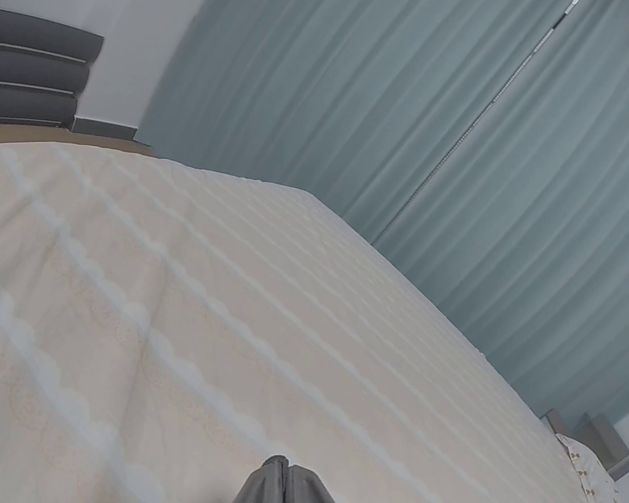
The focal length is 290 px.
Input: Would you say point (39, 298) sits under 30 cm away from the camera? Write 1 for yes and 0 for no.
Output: 1
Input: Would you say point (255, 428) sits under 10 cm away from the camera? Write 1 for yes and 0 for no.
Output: 0
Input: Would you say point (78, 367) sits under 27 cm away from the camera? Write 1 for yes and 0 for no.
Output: 1
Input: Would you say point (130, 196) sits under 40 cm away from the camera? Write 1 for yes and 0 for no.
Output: 1
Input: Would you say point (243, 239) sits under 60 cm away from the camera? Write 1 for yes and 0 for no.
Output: 1
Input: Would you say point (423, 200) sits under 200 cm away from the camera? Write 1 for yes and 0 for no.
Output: 1
